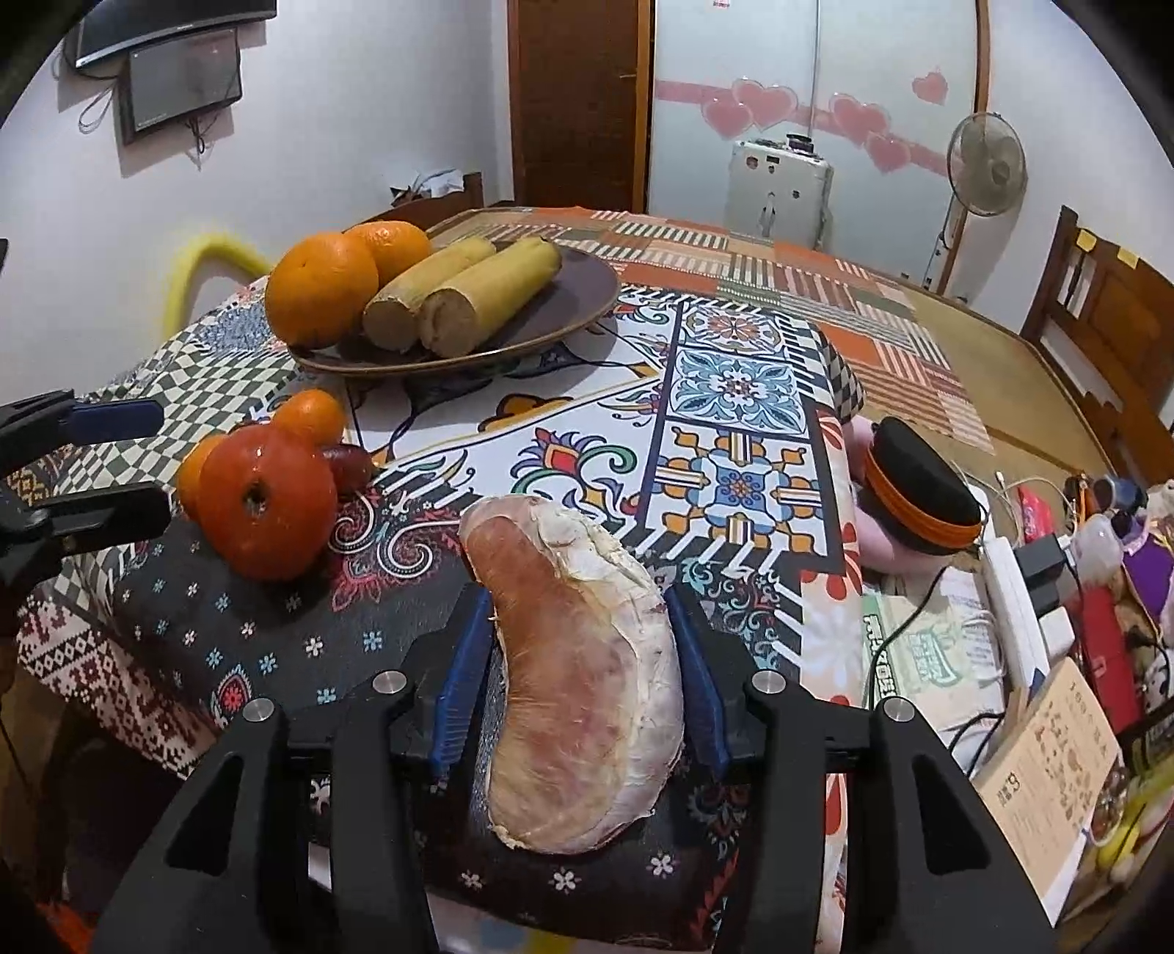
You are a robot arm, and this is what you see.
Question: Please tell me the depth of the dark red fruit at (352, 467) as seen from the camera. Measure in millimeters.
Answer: Roughly 151 mm.

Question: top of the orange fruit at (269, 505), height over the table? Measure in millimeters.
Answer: Roughly 47 mm.

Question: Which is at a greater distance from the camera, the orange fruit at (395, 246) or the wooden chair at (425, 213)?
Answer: The wooden chair.

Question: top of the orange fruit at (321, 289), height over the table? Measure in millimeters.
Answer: Roughly 69 mm.

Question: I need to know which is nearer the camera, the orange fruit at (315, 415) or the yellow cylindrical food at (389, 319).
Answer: The orange fruit.

